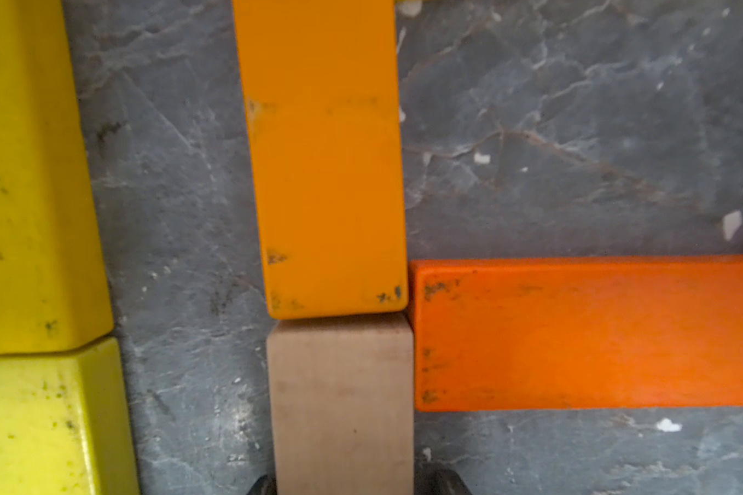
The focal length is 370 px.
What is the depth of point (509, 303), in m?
0.072
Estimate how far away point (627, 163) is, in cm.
8.1
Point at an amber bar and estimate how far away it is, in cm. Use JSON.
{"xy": [323, 150], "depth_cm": 6.7}
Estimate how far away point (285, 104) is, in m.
0.066
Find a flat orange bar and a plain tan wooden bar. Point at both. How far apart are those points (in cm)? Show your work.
Flat orange bar: pixel (636, 332), depth ≈ 7.3 cm
Plain tan wooden bar: pixel (343, 435), depth ≈ 7.7 cm
Difference across the image ≈ 6.2 cm
Depth difference = 7.7 - 7.3 = 0.4 cm
Distance = √(difference across the image² + depth difference²) = √(6.2² + 0.4²) = 6.2 cm
